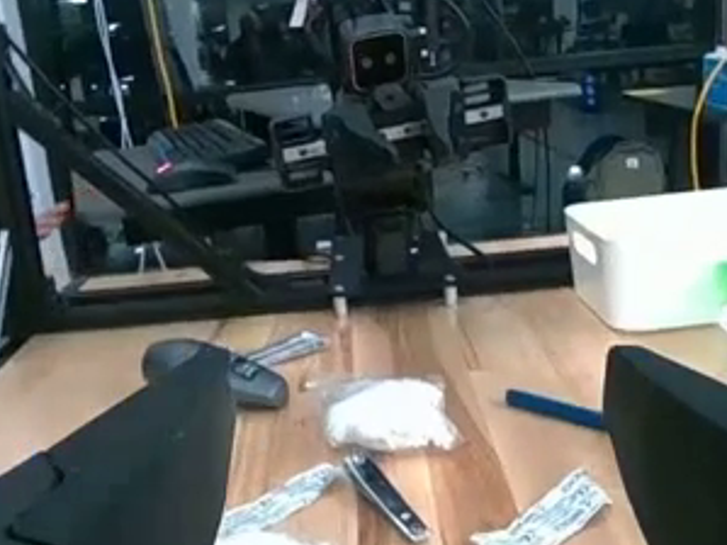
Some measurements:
hey which is further back, point (361, 419) or point (434, 283) point (434, 283)
Compute the depth of point (91, 169) in camera coordinates. I need it in centimeters. 75
Distance of point (10, 242) from the lens? I need it in centimeters. 74
Camera-to-point (623, 529) range? I need it in centimeters. 41
farther from camera: point (373, 281) or point (52, 40)? point (52, 40)
